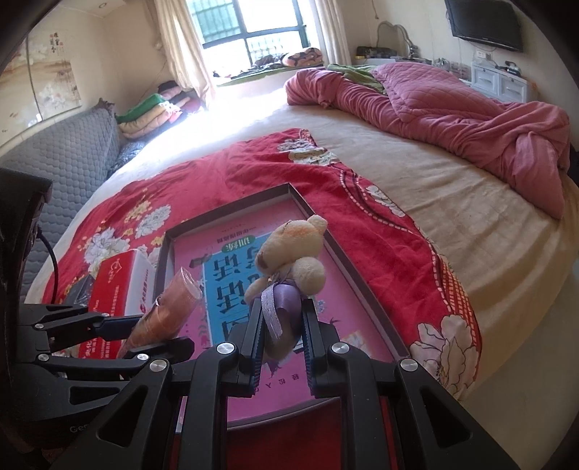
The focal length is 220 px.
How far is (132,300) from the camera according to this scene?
0.626 ft

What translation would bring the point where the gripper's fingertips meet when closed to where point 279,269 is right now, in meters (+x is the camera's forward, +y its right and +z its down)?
(0.007, -0.004, -0.023)

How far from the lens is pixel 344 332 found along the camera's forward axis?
19.6 centimetres

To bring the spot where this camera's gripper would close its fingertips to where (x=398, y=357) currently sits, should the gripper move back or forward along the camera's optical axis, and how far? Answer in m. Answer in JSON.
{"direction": "forward", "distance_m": 0.025}

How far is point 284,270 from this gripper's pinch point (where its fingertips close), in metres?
0.023

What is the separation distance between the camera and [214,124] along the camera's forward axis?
1.051 m

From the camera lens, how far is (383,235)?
0.872ft

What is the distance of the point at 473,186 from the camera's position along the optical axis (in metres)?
0.300

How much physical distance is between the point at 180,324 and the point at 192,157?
2.385 feet

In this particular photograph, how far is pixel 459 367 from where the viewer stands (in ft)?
0.467

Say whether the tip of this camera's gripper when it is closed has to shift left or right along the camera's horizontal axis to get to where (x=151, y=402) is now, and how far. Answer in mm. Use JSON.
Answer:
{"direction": "left", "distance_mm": 40}

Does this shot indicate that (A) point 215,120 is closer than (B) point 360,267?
No

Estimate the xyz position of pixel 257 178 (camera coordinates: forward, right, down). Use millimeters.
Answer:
(432, -55, -139)

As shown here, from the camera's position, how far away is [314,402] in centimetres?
13.4

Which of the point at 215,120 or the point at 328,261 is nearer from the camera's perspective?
the point at 328,261

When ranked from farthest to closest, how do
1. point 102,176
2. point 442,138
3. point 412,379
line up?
point 102,176 > point 442,138 > point 412,379

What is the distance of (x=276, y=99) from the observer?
1243 millimetres

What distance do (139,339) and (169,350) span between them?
27mm

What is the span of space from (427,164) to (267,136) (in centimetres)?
46.7

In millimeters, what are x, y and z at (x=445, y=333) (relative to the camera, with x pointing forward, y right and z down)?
(158, 150, 80)

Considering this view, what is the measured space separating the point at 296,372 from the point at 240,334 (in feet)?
0.398

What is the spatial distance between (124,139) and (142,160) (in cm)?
82.4

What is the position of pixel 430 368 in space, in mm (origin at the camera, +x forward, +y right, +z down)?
(143, 126, 106)

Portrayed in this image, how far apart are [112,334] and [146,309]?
0.094 m

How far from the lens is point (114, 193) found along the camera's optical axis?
0.701 meters

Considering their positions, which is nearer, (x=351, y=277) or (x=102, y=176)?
(x=351, y=277)

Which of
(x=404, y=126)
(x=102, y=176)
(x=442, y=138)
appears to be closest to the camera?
(x=442, y=138)
